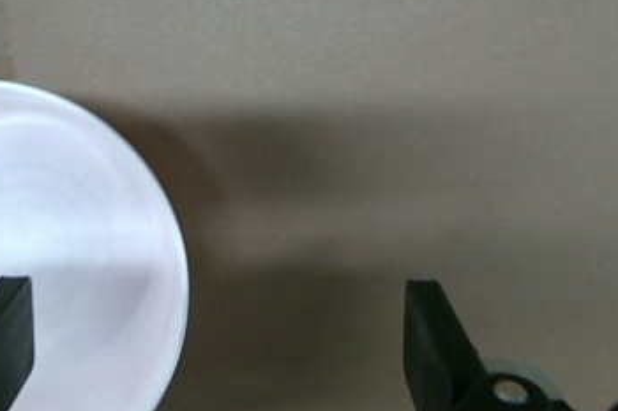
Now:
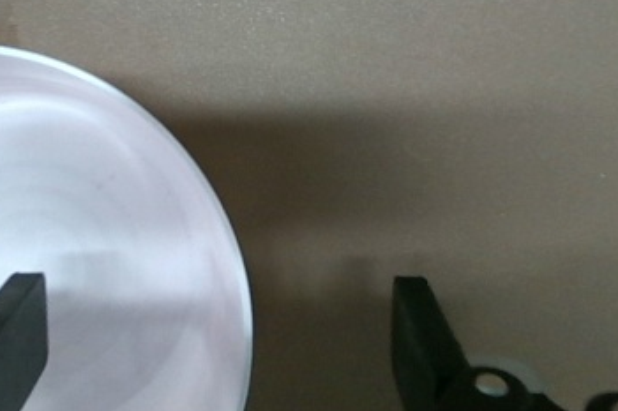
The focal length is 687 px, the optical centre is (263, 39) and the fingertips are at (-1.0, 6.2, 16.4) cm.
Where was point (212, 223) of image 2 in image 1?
[166, 214]
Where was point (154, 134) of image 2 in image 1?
[120, 146]
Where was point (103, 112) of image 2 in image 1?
[81, 126]
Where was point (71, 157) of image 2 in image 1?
[57, 161]
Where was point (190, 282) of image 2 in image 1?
[149, 259]
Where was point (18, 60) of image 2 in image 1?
[9, 90]
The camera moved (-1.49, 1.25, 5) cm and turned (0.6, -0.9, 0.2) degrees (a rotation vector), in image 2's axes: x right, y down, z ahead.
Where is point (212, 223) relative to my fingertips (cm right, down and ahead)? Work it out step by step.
Same point in image 1: (166, 214)
Lens distortion: small
Corrected for the turn = (166, 214) rotated by (-0.6, 0.9, -0.2) degrees = (177, 222)
Disparity in x = 177 - 212 = -35 px
Pixels from centre = 177 - 263 = -86 px
Depth = (focal length · move right - pixels from centre · move ahead) / disparity = (687 · (-1.49) - (-86) · 5) / (-35) = (-1023.63 - (-430)) / (-35) = -593.63 / (-35) = 17.0 cm
Right of the camera = (x - centre x) · depth / focal length = (212 - 263) · 17.0 / 687 = -1.3 cm
Down from the camera = (y - centre y) · depth / focal length = (223 - 39) · 17.0 / 687 = 4.6 cm
From the fingertips = (right, down, depth) - fingertips = (-1.3, 4.6, 17.0) - (-1.0, 6.2, 16.4) = (-0.3, -1.6, 0.6) cm
Between the fingers? maybe
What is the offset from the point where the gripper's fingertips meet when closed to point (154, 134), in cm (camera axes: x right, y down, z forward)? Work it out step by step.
Same point in image 1: (120, 146)
Lens distortion: small
Corrected for the turn = (120, 146) rotated by (-0.6, 0.9, -0.2) degrees = (131, 154)
Disparity in x = 131 - 154 = -23 px
Pixels from centre = 131 - 263 = -132 px
Depth = (focal length · move right - pixels from centre · move ahead) / disparity = (687 · (-1.49) - (-132) · 5) / (-23) = (-1023.63 - (-660)) / (-23) = -363.63 / (-23) = 15.8 cm
Right of the camera = (x - centre x) · depth / focal length = (154 - 263) · 15.8 / 687 = -2.5 cm
Down from the camera = (y - centre y) · depth / focal length = (134 - 39) · 15.8 / 687 = 2.2 cm
From the fingertips = (right, down, depth) - fingertips = (-2.5, 2.2, 15.8) - (-1.0, 6.2, 16.4) = (-1.5, -4.0, -0.6) cm
Between the fingers? no
